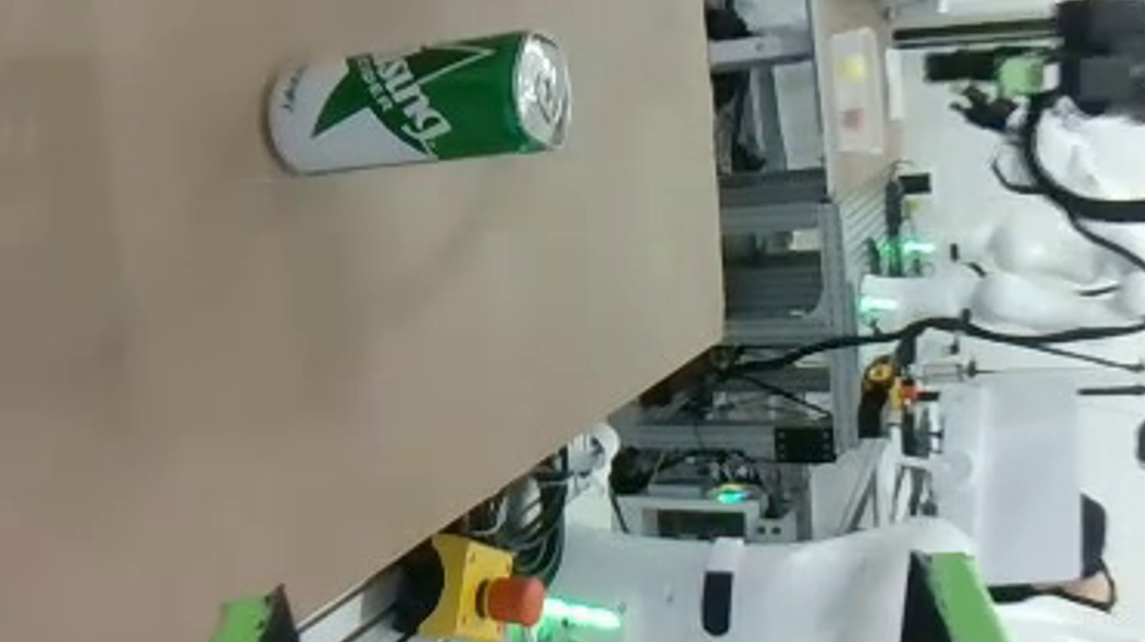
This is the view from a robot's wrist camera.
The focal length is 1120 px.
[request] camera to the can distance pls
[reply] About 17.6 inches.
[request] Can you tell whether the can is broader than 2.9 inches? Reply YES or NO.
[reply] NO.
